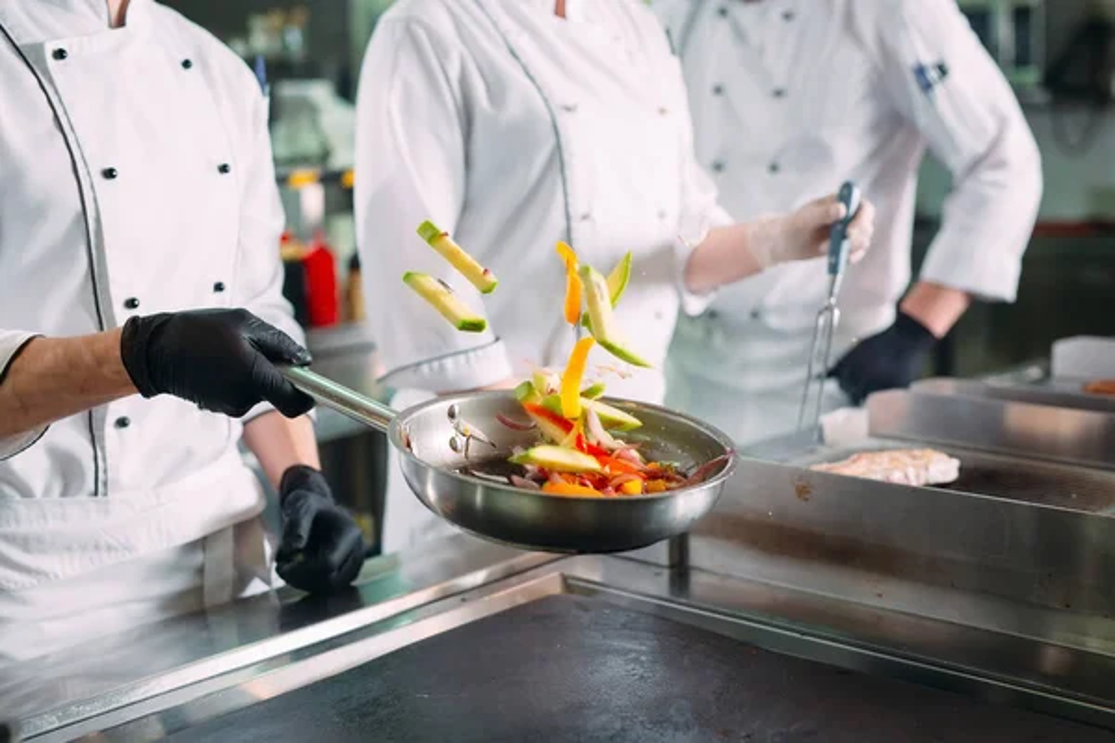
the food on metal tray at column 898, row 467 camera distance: 2.22 m
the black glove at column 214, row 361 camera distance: 1.77 m
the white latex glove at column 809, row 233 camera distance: 2.49 m
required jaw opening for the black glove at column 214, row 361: 0.09 m
